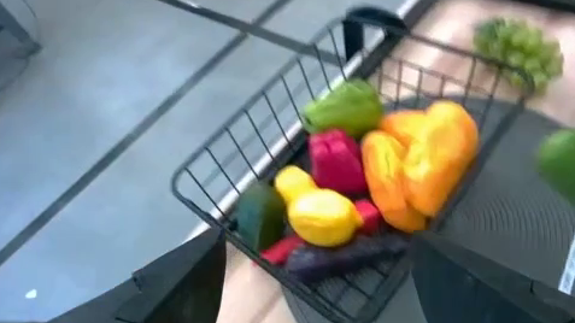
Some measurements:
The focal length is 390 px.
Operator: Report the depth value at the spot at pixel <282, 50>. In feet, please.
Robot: 6.6 ft
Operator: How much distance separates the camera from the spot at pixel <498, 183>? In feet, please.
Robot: 1.4 ft
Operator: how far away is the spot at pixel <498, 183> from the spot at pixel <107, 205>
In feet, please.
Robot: 5.3 ft
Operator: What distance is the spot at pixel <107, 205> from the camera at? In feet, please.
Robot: 5.5 ft
